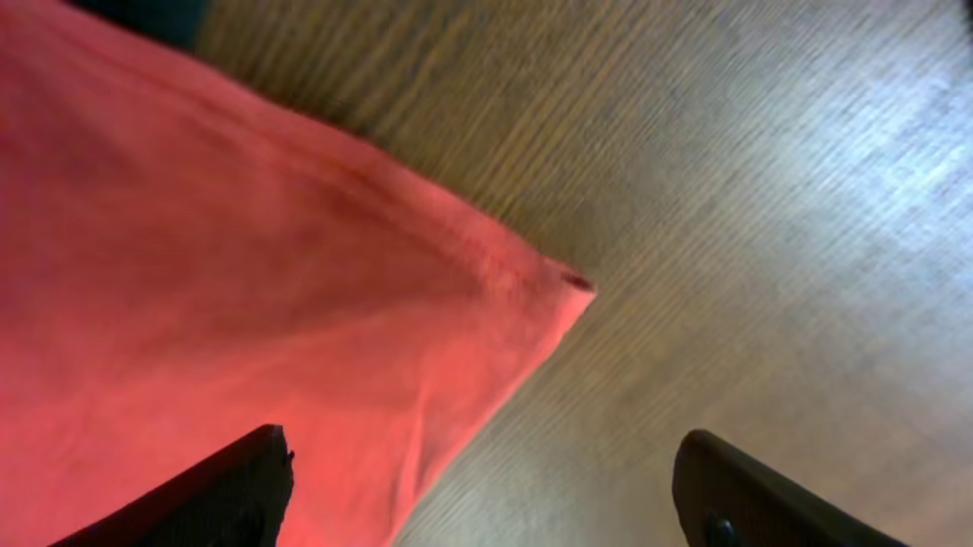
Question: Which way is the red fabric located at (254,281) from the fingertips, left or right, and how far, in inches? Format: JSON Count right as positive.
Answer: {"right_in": -2.7}

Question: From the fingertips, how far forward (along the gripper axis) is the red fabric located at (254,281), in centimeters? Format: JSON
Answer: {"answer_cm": 6.0}

